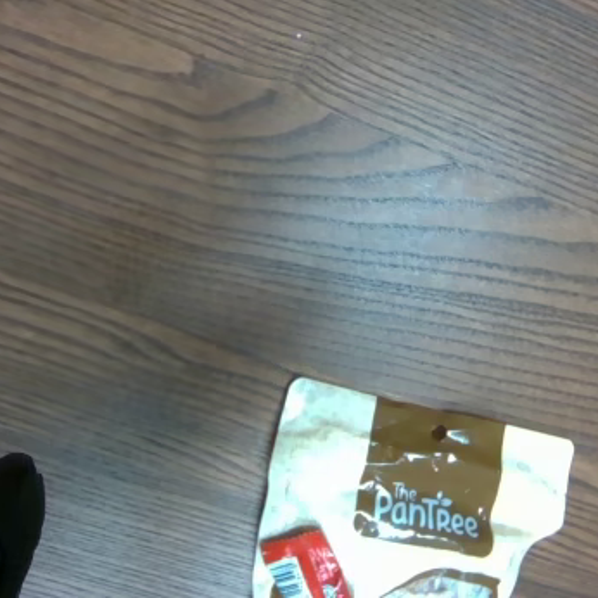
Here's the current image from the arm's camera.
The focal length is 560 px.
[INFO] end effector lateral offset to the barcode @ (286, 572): 0.8 inches to the left
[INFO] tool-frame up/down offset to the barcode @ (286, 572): 6.5 inches down
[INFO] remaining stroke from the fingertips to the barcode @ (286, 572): 4.2 inches
